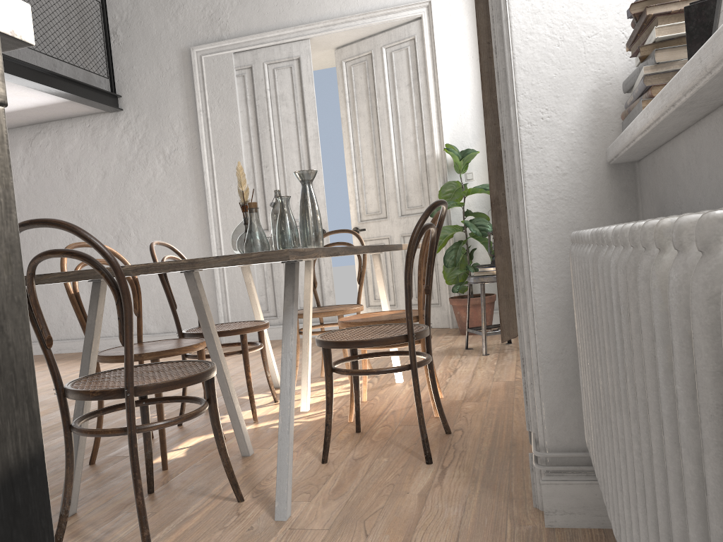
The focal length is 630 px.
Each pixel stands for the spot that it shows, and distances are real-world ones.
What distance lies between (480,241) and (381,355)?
115 inches

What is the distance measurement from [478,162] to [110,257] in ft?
14.5

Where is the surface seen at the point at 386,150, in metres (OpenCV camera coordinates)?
(0.24, -1.20, 5.97)

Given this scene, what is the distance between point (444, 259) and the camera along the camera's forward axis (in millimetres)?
5141

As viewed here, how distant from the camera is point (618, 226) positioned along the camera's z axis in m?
0.75

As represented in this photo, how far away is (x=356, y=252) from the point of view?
2.21 metres

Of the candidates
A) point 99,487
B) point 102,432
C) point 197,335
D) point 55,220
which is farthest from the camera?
point 197,335

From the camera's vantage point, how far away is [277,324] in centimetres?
613

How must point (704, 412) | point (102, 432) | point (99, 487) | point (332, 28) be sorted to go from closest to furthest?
1. point (704, 412)
2. point (102, 432)
3. point (99, 487)
4. point (332, 28)

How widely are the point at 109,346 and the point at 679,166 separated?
639cm

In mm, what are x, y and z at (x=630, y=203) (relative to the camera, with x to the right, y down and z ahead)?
(661, -179, 1537)

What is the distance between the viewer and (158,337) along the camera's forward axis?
253 inches

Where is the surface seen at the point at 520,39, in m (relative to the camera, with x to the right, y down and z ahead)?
(0.40, -0.60, 1.58)

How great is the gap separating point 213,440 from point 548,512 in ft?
5.27

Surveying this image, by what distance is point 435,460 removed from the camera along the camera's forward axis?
221cm

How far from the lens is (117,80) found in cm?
640

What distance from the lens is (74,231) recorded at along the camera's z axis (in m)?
1.57

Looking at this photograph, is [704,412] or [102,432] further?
[102,432]

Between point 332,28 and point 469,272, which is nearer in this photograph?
point 469,272

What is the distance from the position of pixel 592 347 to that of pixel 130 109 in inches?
245

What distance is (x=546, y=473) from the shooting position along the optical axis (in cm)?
162

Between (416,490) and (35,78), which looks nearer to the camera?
(416,490)

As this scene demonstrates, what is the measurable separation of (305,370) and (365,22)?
3805mm
